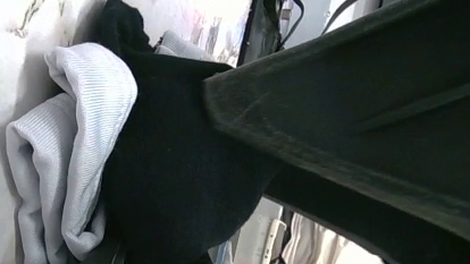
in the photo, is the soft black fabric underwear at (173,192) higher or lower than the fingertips higher
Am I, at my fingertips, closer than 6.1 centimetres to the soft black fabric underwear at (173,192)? yes
